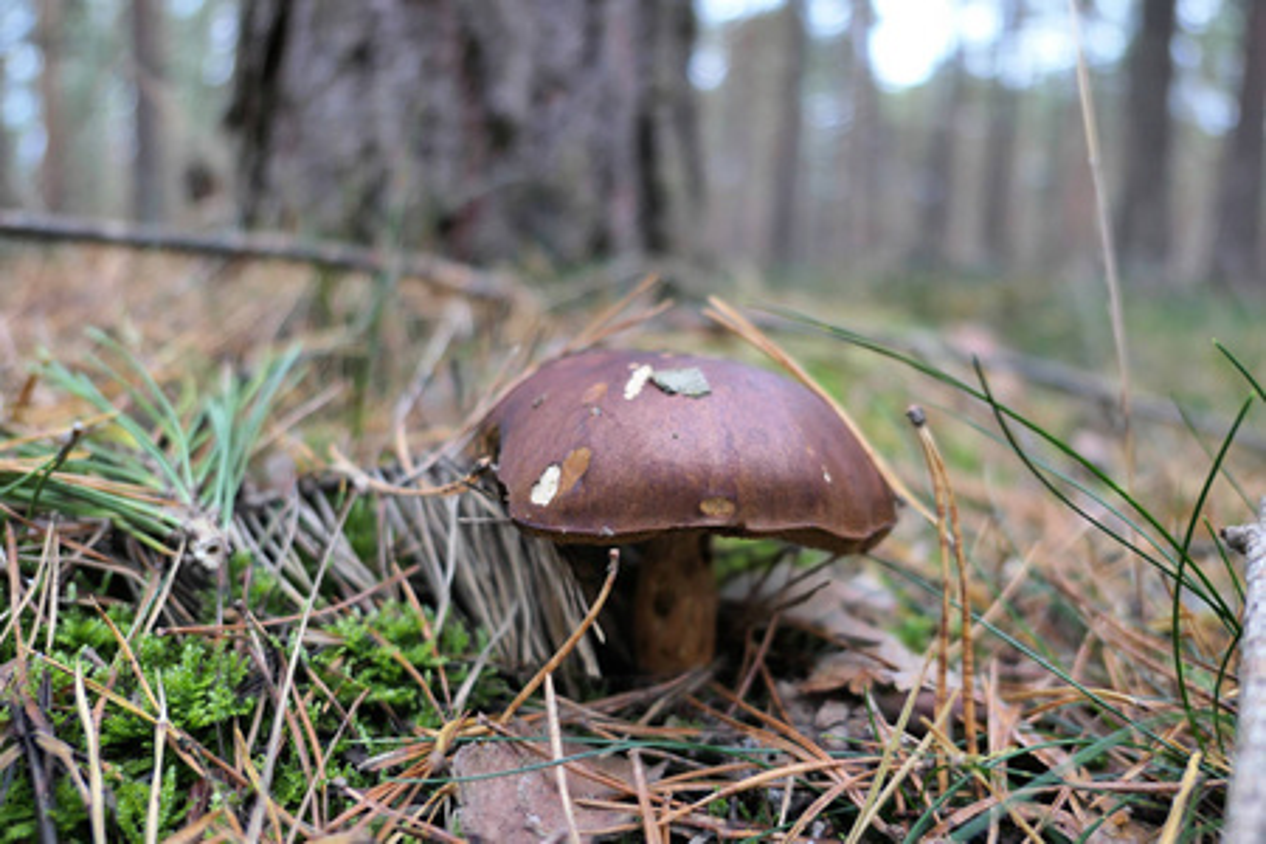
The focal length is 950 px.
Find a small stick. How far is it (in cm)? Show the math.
Pixel: (569, 642)
Edges: (507, 721), (617, 550)
Size in pixels = sqrt((617 - 507)**2 + (721 - 550)**2) = 203 px
True size ~ 3.6 cm
Depth = focal length * true size / size in pixels = 950 * 3.6 / 203 = 16.8 cm
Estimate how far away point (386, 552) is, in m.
0.209
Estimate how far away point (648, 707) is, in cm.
19.9
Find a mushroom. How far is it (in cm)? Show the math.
Pixel: (679, 476)
Edges: (488, 443), (896, 516)
Size in pixels = sqrt((896 - 488)**2 + (516 - 443)**2) = 414 px
True size ~ 7.8 cm
Depth = focal length * true size / size in pixels = 950 * 7.8 / 414 = 17.9 cm
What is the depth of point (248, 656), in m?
0.174
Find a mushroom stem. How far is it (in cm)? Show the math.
Pixel: (676, 606)
Edges: (670, 673), (679, 535)
Size in pixels = sqrt((679 - 670)**2 + (673 - 535)**2) = 138 px
True size ~ 3.0 cm
Depth = focal length * true size / size in pixels = 950 * 3.0 / 138 = 20.7 cm
